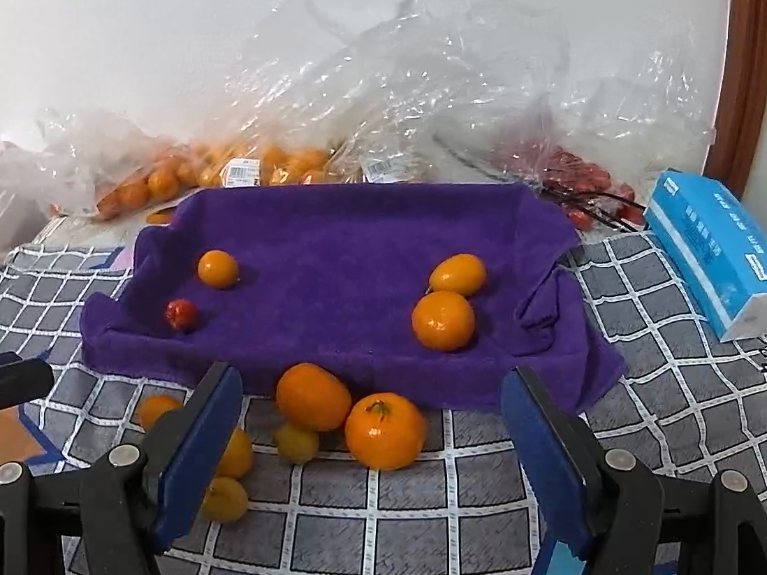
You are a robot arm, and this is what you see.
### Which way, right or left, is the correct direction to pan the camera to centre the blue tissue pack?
Right.

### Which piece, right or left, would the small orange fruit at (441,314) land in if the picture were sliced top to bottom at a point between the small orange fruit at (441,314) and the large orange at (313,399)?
Right.

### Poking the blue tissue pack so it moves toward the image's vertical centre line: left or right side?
Right.

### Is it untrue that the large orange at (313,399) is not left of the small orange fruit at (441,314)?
Yes.

